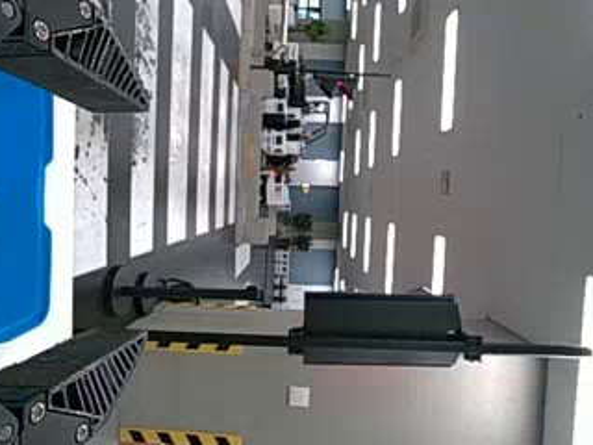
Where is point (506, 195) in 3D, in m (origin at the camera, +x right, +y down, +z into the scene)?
(1.617, -0.206, 3.091)

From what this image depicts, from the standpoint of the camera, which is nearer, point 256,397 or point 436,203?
point 256,397

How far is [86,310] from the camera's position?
7.026ft

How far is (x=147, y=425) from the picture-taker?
8.366ft

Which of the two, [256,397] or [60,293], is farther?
[256,397]

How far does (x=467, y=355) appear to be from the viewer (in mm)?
1746

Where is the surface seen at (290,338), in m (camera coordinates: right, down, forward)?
(-0.029, 0.506, 1.749)

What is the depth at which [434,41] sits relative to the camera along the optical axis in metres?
5.09

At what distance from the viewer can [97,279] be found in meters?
2.26

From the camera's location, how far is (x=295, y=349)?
5.811 feet

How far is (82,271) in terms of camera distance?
2094 mm

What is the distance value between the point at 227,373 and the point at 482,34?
11.907 feet

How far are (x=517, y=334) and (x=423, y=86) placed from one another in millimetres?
3743

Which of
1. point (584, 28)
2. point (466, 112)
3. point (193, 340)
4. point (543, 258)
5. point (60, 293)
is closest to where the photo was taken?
point (60, 293)

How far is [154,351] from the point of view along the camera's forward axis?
2.52 metres

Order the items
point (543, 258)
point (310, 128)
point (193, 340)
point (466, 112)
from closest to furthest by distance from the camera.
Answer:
point (193, 340) < point (543, 258) < point (466, 112) < point (310, 128)

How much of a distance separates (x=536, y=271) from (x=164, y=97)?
3.00 metres

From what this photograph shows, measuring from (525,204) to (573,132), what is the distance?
0.63m

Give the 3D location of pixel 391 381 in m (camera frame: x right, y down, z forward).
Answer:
(0.600, 1.000, 2.529)

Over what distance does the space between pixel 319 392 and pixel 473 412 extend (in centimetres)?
97.1

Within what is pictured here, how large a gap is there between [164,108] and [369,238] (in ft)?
19.94

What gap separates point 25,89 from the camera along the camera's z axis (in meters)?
0.47

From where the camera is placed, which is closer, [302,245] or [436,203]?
[436,203]
